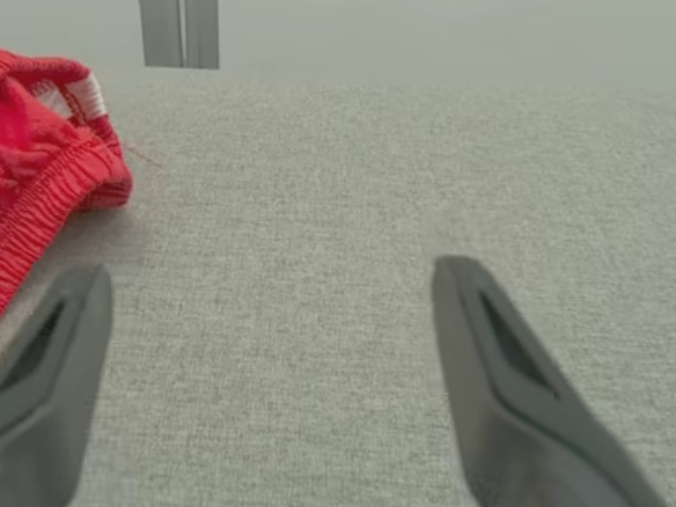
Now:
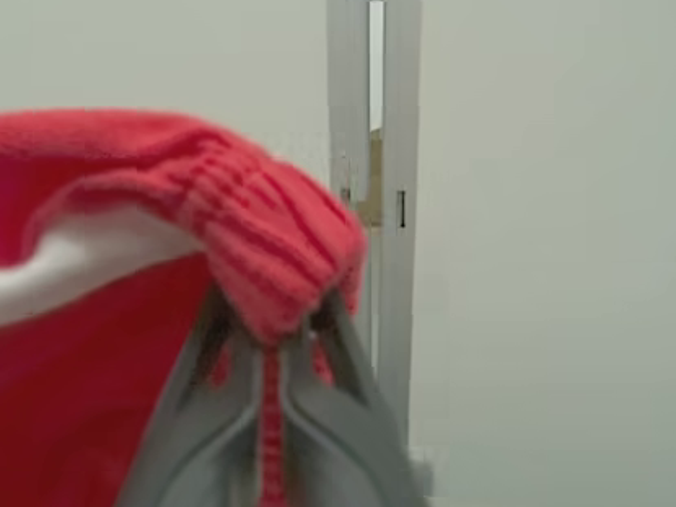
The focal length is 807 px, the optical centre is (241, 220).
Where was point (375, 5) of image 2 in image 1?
out of view
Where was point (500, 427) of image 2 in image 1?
[307, 40]
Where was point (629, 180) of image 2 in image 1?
out of view
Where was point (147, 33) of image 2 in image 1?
out of view
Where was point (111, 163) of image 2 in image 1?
moved
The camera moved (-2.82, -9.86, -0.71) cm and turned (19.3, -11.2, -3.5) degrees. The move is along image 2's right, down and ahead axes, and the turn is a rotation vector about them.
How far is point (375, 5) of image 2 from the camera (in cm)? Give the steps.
In image 1: out of view, so can't triangulate
Estimated depth ≈ 70.8 cm
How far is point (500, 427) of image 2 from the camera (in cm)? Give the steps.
In image 1: (307, 40)
Lens distortion: small
Corrected for the turn = (307, 40) rotated by (-19.3, 11.2, 3.5) degrees = (472, 324)
Shift in y = 324 - 427 = -103 px
Pixels from centre = 324 - 220 = 104 px
Depth = (focal length * move down - pixels from centre * move ahead) / shift = (807 * (-9.86) - 104 * (-0.71)) / (-103) = (-7957.02 - (-73.84)) / (-103) = -7883.18 / (-103) = 76.5 cm
